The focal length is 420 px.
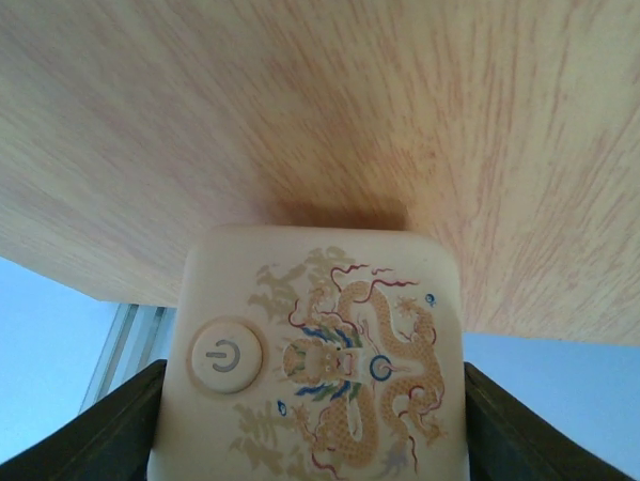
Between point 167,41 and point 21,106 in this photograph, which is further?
point 21,106

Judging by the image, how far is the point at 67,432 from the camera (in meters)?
0.061

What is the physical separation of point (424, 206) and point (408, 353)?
0.109 feet

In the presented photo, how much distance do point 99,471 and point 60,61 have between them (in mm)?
68

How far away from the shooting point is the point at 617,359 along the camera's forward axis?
0.214m

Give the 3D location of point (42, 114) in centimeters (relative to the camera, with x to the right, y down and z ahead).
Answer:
(-5.9, -2.6, 8.5)

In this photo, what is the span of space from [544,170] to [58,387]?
306 millimetres

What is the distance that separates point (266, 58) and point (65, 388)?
294 millimetres

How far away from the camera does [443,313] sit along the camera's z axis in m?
0.082

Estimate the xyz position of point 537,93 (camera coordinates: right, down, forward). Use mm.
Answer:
(32, -21, 61)

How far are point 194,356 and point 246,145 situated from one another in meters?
0.042

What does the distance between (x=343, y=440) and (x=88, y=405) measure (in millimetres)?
279

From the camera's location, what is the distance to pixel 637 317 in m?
0.133

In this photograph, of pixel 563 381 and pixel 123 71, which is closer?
pixel 123 71

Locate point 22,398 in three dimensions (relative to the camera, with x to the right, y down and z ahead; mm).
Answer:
(-179, 95, 247)

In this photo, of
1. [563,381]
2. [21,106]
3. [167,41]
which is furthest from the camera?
[563,381]

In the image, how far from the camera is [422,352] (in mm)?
79

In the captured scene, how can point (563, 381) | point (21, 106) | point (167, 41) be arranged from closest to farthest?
point (167, 41), point (21, 106), point (563, 381)

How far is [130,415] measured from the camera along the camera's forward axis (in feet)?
0.231

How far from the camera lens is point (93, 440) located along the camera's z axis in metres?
0.061

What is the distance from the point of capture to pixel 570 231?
9.4 cm

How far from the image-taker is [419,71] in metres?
0.061

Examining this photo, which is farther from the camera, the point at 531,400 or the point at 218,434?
the point at 531,400
